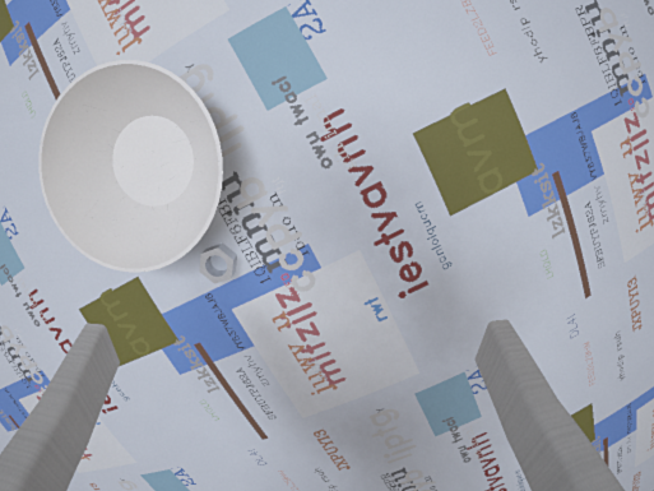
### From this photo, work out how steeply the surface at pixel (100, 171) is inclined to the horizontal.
52 degrees

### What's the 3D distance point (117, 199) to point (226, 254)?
6.1 centimeters

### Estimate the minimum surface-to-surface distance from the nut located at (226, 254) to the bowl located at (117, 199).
1.8 centimeters

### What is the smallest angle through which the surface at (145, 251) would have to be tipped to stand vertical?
32 degrees

